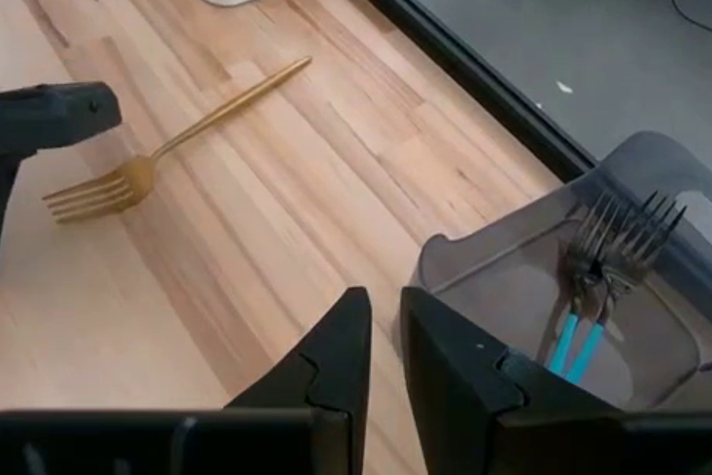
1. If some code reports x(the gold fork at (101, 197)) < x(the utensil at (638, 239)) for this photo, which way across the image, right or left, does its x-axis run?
right
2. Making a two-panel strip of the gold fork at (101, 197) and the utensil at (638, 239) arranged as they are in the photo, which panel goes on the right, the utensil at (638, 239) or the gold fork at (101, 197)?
the utensil
